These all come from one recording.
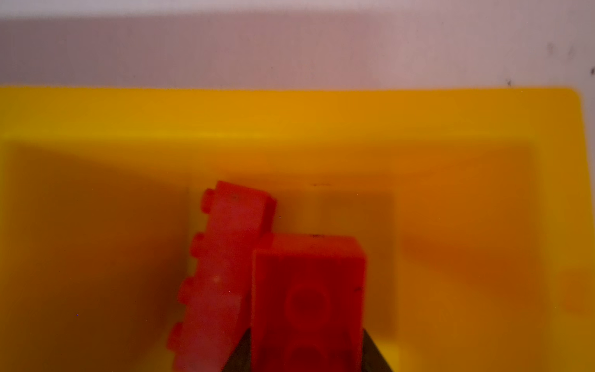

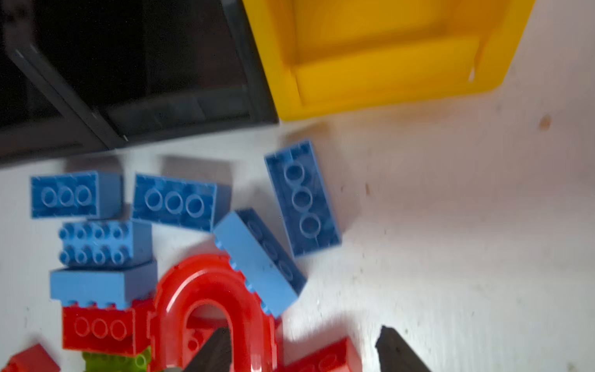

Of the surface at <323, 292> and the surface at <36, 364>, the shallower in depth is the surface at <323, 292>.
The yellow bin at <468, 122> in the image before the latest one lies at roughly 5.1 centimetres from the camera.
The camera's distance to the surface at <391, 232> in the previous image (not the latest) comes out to 12.1 centimetres.
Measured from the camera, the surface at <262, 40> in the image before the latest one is 13.9 centimetres away.
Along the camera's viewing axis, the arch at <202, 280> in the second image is 18.6 centimetres out.
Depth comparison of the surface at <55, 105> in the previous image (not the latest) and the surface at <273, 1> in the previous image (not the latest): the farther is the surface at <273, 1> in the previous image (not the latest).
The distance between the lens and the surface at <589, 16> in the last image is 15.2 centimetres.
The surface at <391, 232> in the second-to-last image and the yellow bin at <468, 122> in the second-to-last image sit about 7.8 centimetres from each other.
